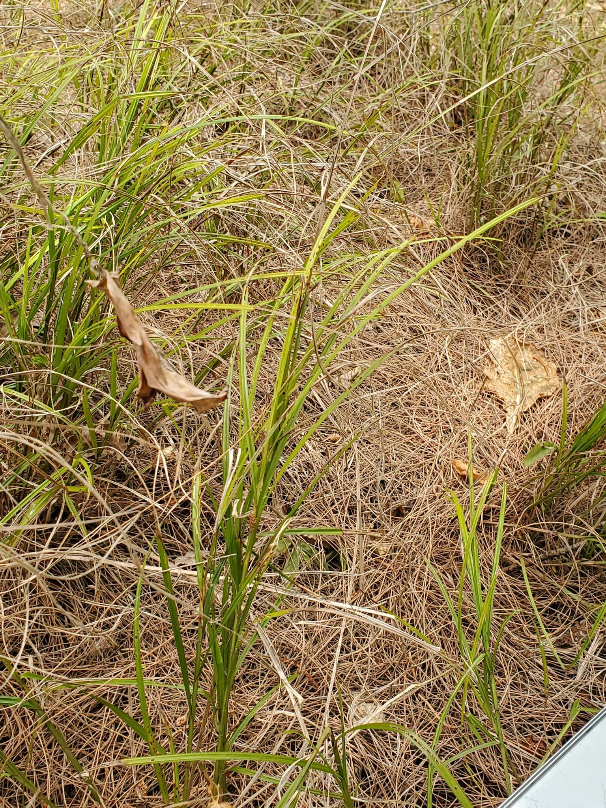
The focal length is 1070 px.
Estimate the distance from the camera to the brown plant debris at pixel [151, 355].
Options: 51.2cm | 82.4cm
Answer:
51.2cm
